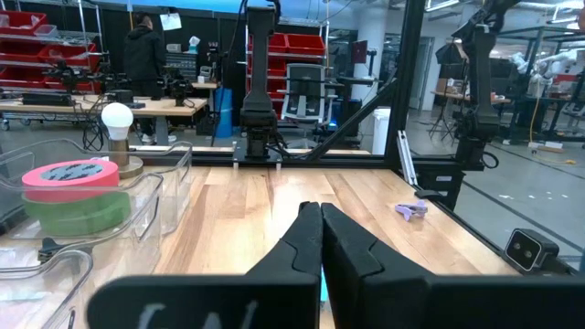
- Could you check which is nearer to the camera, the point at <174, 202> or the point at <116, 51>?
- The point at <174, 202>
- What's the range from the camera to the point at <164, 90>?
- 2.32 m
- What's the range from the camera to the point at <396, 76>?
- 0.74 m
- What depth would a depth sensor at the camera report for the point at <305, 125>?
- 3.51 m
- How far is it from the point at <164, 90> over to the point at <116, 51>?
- 1.86 m
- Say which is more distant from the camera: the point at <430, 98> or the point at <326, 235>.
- The point at <430, 98>
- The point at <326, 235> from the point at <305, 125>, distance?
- 3.46 m
